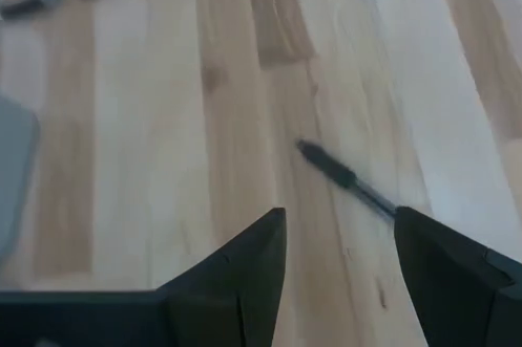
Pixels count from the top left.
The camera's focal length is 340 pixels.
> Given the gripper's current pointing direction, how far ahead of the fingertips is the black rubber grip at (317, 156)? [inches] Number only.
4.0
